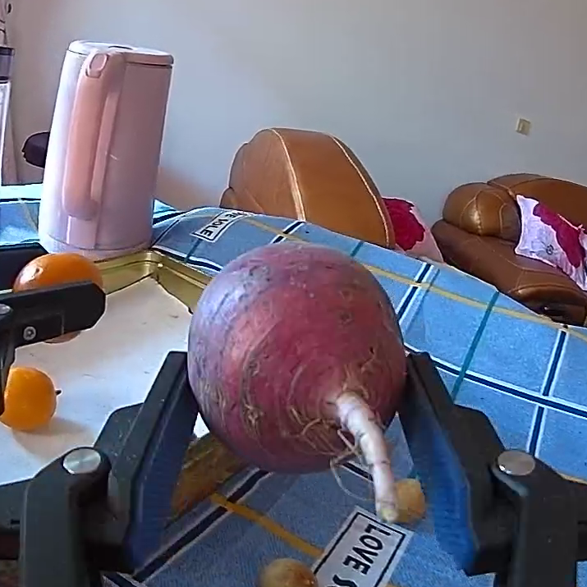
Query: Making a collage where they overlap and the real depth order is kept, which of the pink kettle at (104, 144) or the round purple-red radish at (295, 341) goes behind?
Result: The pink kettle.
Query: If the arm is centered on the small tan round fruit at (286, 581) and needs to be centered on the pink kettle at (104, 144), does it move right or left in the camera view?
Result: Left.
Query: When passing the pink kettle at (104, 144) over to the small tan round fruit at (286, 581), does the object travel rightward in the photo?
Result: Yes.
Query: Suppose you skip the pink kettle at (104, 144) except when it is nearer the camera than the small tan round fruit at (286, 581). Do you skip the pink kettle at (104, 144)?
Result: Yes.
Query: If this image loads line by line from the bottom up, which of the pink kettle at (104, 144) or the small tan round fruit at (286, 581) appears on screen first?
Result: The small tan round fruit.
